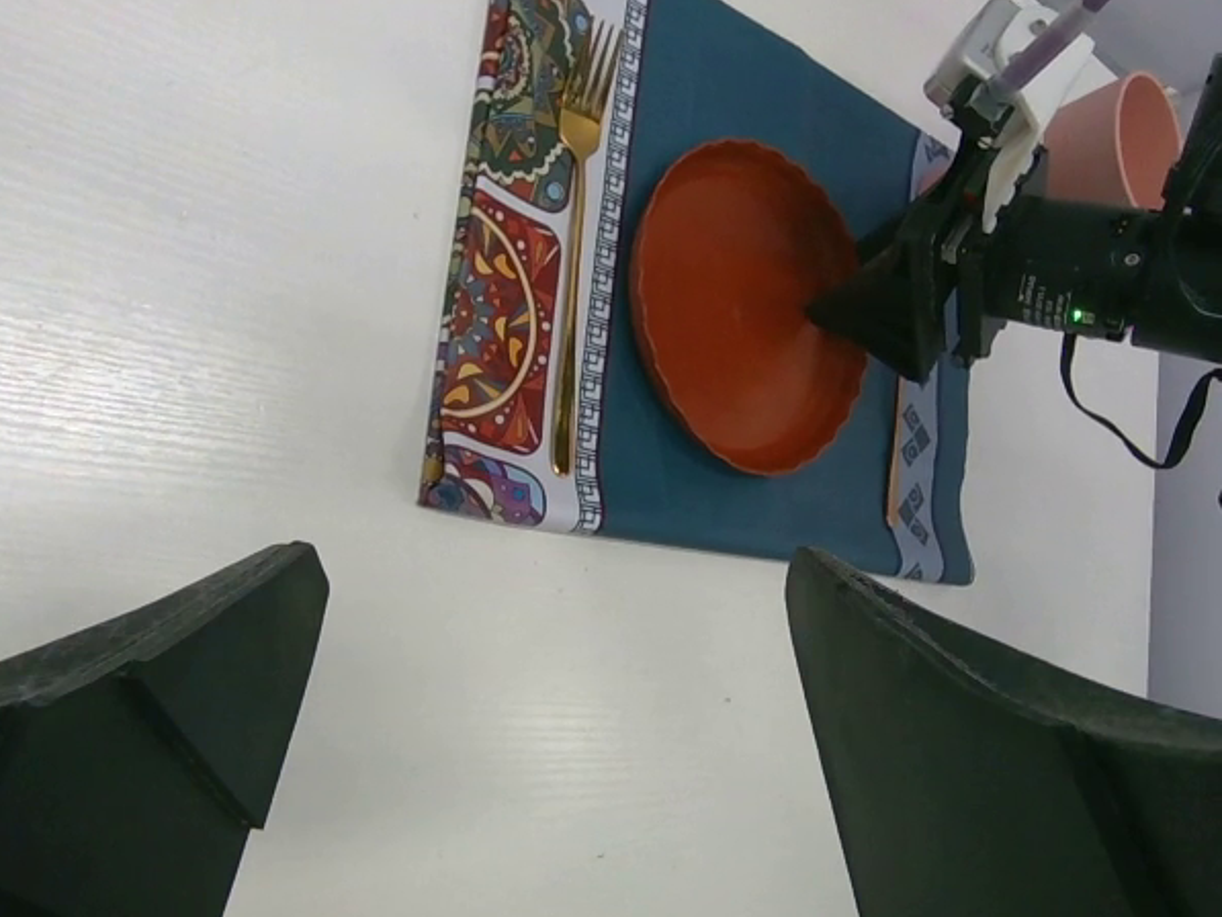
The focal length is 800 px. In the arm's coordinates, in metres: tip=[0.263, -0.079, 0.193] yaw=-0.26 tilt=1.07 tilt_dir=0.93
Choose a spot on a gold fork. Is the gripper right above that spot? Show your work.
Gold fork: pixel (572, 260)
Going straight down, the gripper lands at: (294, 535)
Gap right in the image ~ 0.121 m
Gap up in the image ~ 0.126 m
Image right, in the arm's axes = (cos(yaw), sin(yaw)) = (cos(-0.26), sin(-0.26)) = (0.966, -0.257)
Image up, in the arm's axes = (-sin(yaw), cos(yaw)) = (0.257, 0.966)
Move = gap right * image right + gap up * image up = 0.121 * (0.966, -0.257) + 0.126 * (0.257, 0.966) = (0.149, 0.091) m
Target = tip + move = (0.263, -0.079) + (0.149, 0.091) = (0.412, 0.012) m
Distance to move = sqrt(0.149**2 + 0.091**2) = 0.175 m
Lined up (within 0.02 m)? 0.175 >= 0.02, so no
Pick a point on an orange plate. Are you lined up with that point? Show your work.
Orange plate: pixel (742, 310)
Going straight down, the gripper lands at: (294, 535)
Gap right in the image ~ 0.231 m
Gap up in the image ~ 0.120 m
Image right, in the arm's axes = (cos(yaw), sin(yaw)) = (cos(-0.26), sin(-0.26)) = (0.966, -0.257)
Image up, in the arm's axes = (-sin(yaw), cos(yaw)) = (0.257, 0.966)
Move = gap right * image right + gap up * image up = 0.231 * (0.966, -0.257) + 0.120 * (0.257, 0.966) = (0.254, 0.057) m
Target = tip + move = (0.263, -0.079) + (0.254, 0.057) = (0.517, -0.022) m
Distance to move = sqrt(0.254**2 + 0.057**2) = 0.260 m
Lined up (within 0.02 m)? 0.260 >= 0.02, so no
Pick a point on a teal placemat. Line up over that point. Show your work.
Teal placemat: pixel (772, 97)
Going straight down, the gripper lands at: (294, 535)
Gap right in the image ~ 0.256 m
Gap up in the image ~ 0.247 m
Image right, in the arm's axes = (cos(yaw), sin(yaw)) = (cos(-0.26), sin(-0.26)) = (0.966, -0.257)
Image up, in the arm's axes = (-sin(yaw), cos(yaw)) = (0.257, 0.966)
Move = gap right * image right + gap up * image up = 0.256 * (0.966, -0.257) + 0.247 * (0.257, 0.966) = (0.311, 0.173) m
Target = tip + move = (0.263, -0.079) + (0.311, 0.173) = (0.574, 0.094) m
Distance to move = sqrt(0.311**2 + 0.173**2) = 0.356 m
Lined up to begin with (within 0.02 m)? 0.356 >= 0.02, so no
